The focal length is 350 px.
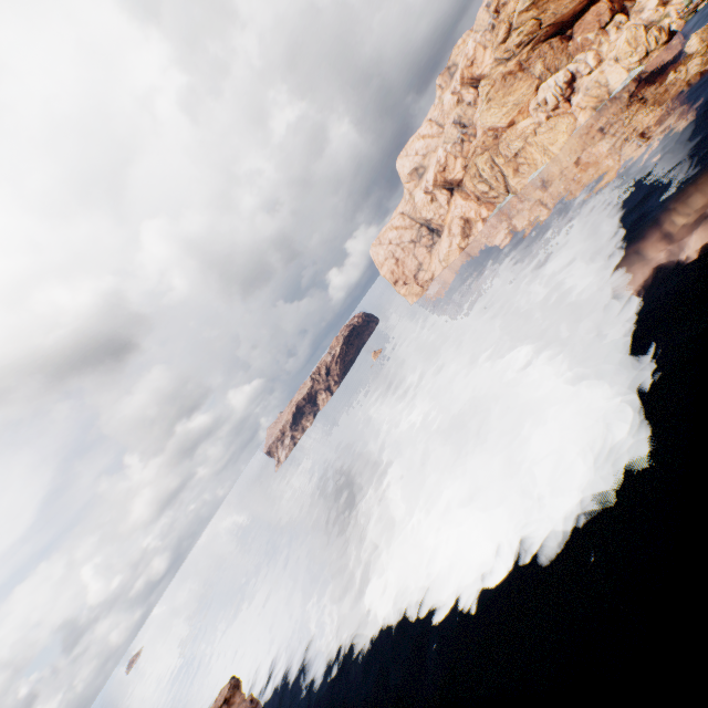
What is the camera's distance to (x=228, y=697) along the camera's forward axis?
211 ft

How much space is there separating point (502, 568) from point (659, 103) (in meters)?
80.6

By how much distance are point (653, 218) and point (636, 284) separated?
11736 mm

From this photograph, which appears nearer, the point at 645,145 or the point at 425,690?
the point at 425,690

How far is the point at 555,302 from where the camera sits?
171 feet

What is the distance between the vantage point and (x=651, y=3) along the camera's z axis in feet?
259

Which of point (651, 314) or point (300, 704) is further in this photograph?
point (300, 704)

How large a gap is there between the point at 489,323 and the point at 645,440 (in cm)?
4172

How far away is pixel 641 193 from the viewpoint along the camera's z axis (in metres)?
50.2

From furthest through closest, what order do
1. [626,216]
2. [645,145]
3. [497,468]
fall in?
1. [645,145]
2. [626,216]
3. [497,468]

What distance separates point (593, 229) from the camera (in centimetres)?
5553

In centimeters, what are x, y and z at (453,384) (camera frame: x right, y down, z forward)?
(1834, 563, 6556)

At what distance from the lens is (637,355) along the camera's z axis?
111 ft

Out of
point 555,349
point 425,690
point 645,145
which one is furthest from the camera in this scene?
point 645,145

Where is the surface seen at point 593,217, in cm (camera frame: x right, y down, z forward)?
(3918, -2235, 5791)

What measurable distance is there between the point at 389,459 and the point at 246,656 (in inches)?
1985

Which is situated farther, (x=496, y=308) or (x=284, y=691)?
(x=496, y=308)

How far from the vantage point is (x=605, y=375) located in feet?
117

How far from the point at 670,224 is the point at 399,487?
1996 inches

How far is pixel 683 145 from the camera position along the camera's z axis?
4834 centimetres

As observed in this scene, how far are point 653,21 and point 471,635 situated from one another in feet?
405

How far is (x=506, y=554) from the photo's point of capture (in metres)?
33.1

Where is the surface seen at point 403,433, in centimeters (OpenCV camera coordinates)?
(1002, 1610, 7206)
